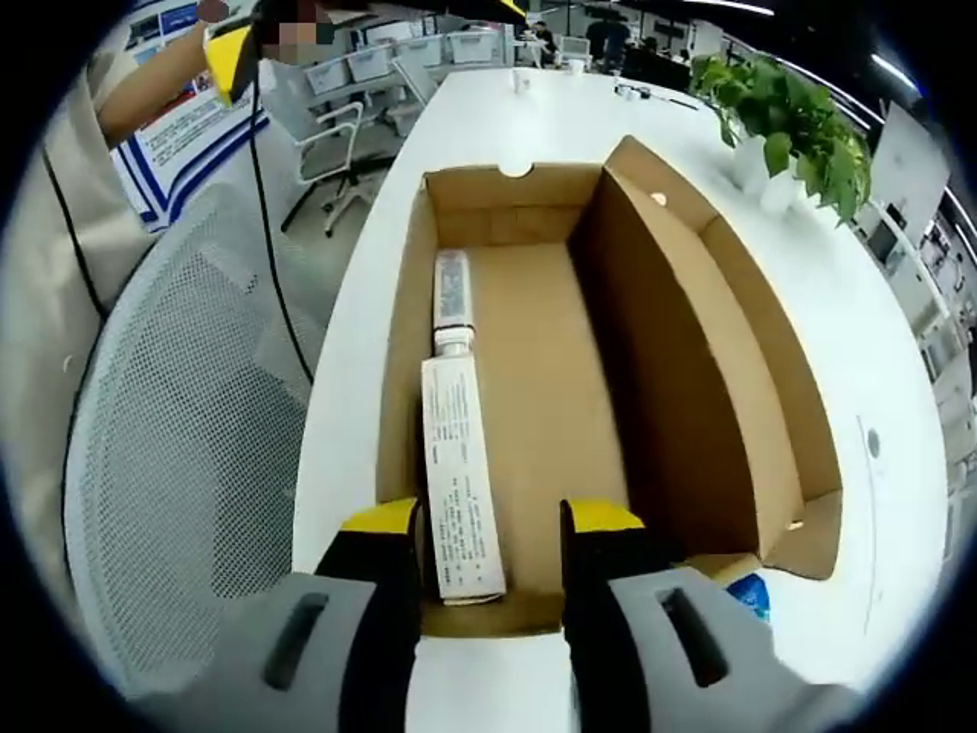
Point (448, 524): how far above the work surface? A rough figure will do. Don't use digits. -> sixty-four millimetres
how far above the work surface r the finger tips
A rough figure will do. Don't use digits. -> sixty-six millimetres
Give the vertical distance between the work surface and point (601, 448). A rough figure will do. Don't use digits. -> zero millimetres
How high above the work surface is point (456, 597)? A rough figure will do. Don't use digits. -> sixty-three millimetres
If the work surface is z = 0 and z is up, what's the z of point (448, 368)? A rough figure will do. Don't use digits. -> sixty-five millimetres
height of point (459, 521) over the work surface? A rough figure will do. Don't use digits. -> sixty-four millimetres
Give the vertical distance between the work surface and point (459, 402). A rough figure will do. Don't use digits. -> sixty-four millimetres
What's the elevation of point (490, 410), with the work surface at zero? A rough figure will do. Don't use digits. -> zero millimetres
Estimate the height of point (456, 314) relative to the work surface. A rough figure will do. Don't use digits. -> thirty-one millimetres
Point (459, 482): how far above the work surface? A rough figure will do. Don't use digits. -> sixty-four millimetres
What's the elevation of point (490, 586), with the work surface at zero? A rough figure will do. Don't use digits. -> sixty-four millimetres
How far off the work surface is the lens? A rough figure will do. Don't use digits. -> two hundred four millimetres
